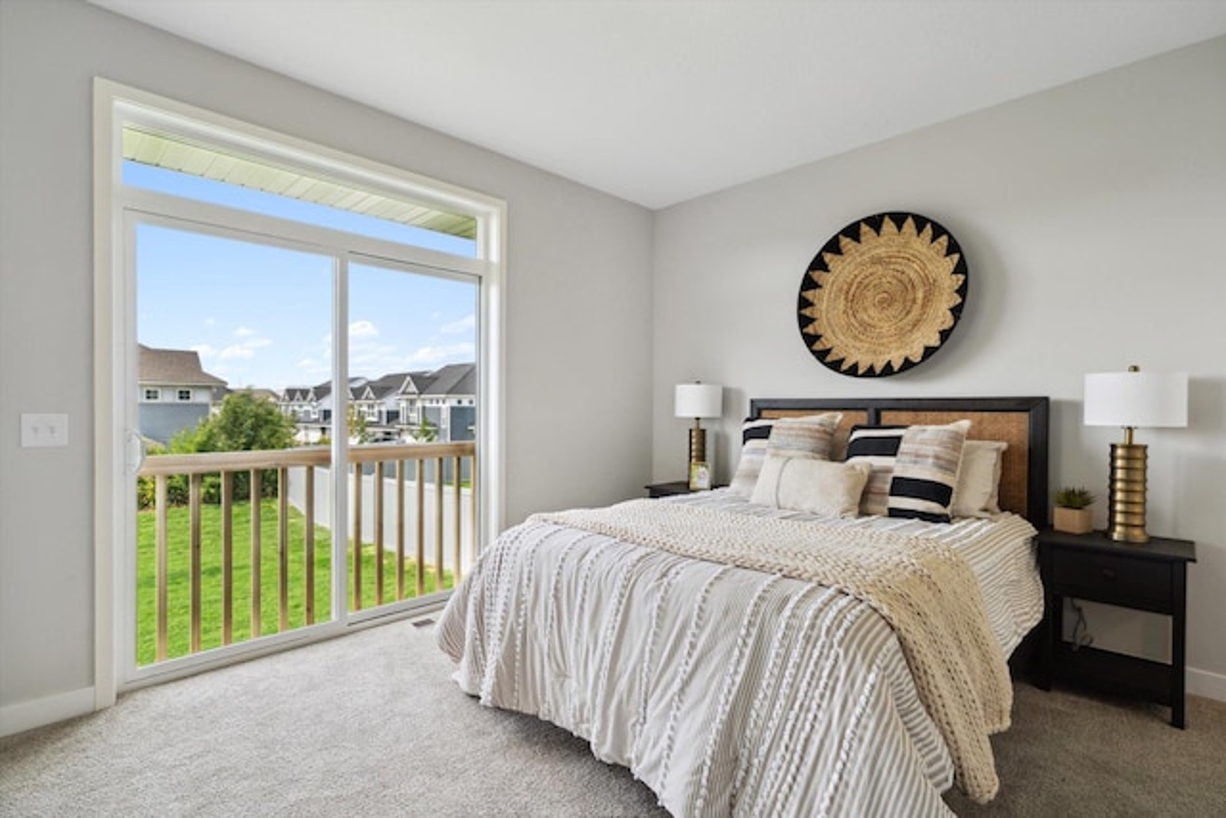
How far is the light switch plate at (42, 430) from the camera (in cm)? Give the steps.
Endpoints: (20, 430), (69, 430)
Actual span ≈ 18.3 cm
Span in the image = 69 - 20 = 49 px
Focal length ≈ 600 px
Distance = focal length · actual span / span in the image = 600 · 18.3 / 49 = 224.1 cm
